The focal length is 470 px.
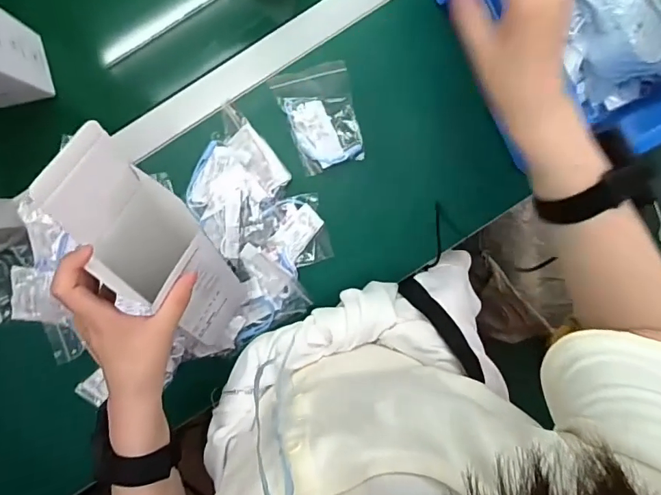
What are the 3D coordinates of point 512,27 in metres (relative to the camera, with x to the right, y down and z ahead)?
(0.114, -0.137, 0.294)

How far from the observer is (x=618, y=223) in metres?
0.37

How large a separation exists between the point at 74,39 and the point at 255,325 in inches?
21.78

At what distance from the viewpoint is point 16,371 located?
2.711ft

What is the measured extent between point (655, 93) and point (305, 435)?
0.60m

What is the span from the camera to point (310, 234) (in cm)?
57.9

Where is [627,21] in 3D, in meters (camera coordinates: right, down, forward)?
(0.303, -0.231, 0.482)

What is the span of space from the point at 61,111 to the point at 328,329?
2.120 feet

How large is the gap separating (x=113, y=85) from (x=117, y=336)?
0.64 meters

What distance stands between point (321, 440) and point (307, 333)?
174 millimetres

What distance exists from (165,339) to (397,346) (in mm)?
208

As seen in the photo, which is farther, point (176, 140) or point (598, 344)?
point (176, 140)

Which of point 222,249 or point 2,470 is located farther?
point 2,470

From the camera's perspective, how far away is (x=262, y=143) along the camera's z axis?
55.8 cm

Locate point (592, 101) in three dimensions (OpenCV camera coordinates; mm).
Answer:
(320, -178, 577)

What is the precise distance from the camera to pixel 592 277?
0.39m

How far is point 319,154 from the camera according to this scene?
57.0cm

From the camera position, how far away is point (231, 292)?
0.48 meters

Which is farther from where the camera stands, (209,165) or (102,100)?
(102,100)

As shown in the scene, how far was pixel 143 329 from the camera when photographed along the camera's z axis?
0.35 m

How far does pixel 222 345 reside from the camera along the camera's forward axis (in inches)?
22.92

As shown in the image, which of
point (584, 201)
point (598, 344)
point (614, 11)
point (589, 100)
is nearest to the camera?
point (598, 344)

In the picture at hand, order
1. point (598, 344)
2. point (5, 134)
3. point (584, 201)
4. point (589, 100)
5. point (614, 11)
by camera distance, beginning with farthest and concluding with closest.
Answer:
point (5, 134) → point (589, 100) → point (614, 11) → point (584, 201) → point (598, 344)
